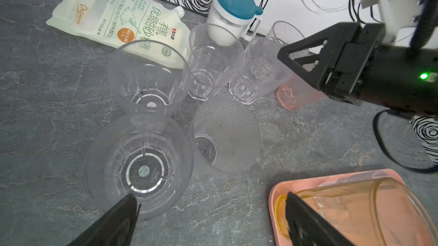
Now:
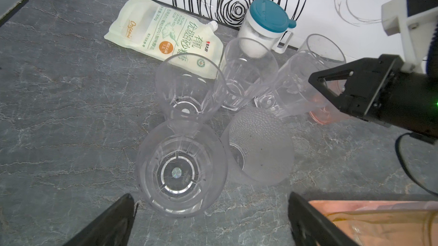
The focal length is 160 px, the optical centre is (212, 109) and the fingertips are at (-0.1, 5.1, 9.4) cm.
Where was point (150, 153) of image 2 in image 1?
[108, 153]
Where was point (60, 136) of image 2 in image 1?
out of view
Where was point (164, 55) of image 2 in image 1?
[124, 44]
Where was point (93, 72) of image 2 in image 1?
[35, 65]
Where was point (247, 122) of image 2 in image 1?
[215, 112]
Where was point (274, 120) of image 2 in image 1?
[241, 108]
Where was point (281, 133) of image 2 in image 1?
[249, 120]
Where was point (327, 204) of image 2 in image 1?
[295, 184]
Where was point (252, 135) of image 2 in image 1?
[222, 125]
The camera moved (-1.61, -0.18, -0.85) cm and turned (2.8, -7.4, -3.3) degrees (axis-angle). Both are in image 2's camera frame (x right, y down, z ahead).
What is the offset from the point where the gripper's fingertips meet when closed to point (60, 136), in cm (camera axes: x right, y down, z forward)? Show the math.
Match in image 1: out of view, so can't triangulate
Estimated depth ≈ 20.7 cm
Right of the camera ≈ -19.6 cm
Down from the camera ≈ 3.3 cm
Offset = (right, down, depth) - fingertips = (-19.6, 3.3, 20.7) - (-0.1, 5.1, 9.4) = (-19.5, -1.8, 11.3) cm
Is that point where the fingertips would close? no
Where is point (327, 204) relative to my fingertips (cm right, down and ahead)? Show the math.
Match in image 1: (295, 184)
Lens distortion: small
Corrected for the turn = (295, 184) rotated by (-2.8, 7.4, 3.3) degrees = (321, 206)
Shift in x = 321 - 327 = -6 px, too small to triangulate
Estimated depth ≈ 25.7 cm
Right of the camera ≈ 18.7 cm
Down from the camera ≈ 14.3 cm
Offset = (right, down, depth) - fingertips = (18.7, 14.3, 25.7) - (-0.1, 5.1, 9.4) = (18.8, 9.2, 16.3) cm
Is that point where the fingertips would close? no
